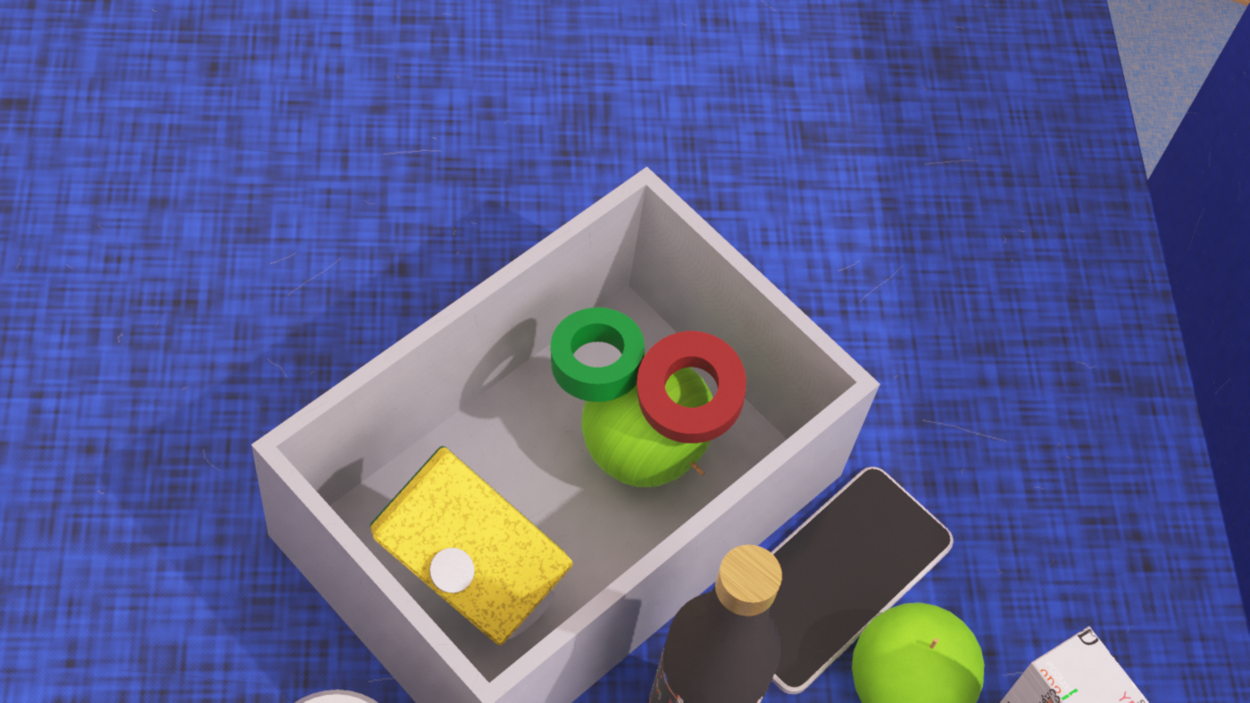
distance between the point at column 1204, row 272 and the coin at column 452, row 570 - 30.8 inches.
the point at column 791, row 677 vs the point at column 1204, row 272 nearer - The point at column 791, row 677.
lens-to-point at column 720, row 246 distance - 43.7 inches.
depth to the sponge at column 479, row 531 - 40.6 inches.
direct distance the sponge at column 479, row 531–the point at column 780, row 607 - 8.0 inches.
